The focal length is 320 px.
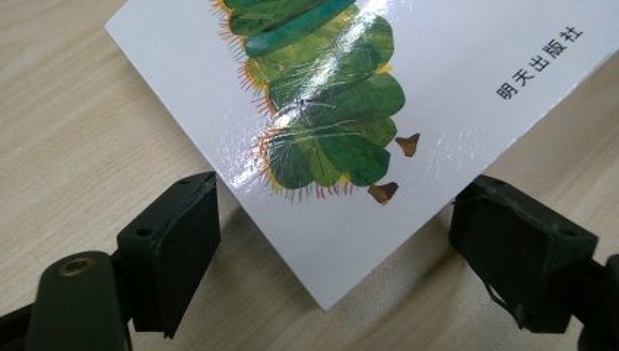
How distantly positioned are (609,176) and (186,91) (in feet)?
0.50

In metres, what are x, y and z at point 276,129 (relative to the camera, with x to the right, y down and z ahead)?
(-0.010, -0.014, 0.097)

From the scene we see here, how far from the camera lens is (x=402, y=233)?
0.09 meters

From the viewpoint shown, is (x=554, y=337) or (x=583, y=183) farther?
(x=583, y=183)

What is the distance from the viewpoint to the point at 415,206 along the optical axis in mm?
86

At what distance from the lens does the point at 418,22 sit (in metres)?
0.09

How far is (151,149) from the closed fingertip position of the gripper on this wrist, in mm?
70

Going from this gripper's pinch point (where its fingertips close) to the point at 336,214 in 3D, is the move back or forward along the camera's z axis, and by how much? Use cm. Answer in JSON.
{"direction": "back", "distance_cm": 2.4}

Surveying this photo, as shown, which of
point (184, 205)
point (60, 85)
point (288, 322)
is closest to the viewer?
point (184, 205)

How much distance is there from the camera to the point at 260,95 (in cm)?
10.0

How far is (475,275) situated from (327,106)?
0.07 metres

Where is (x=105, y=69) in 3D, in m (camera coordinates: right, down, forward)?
(-0.085, -0.044, 0.131)

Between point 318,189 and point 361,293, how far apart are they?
0.116 feet

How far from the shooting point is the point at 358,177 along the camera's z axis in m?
0.09

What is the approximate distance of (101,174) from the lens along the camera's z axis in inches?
4.46

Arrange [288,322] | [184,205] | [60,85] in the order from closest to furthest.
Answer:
[184,205] → [288,322] → [60,85]

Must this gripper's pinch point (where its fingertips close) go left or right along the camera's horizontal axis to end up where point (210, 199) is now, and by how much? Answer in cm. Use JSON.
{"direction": "left", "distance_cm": 3.6}

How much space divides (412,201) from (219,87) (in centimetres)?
7.0

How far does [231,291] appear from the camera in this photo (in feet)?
0.32

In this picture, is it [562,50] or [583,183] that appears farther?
[583,183]

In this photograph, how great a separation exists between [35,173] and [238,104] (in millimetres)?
81

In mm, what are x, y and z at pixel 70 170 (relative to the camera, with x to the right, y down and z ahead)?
(-87, -2, 114)

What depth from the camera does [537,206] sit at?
2.70 inches

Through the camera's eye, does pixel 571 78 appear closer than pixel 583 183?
Yes

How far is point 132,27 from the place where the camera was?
0.12 metres

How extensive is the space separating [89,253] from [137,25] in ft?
0.30

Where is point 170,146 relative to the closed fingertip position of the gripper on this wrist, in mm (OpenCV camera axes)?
(-61, -18, 4)
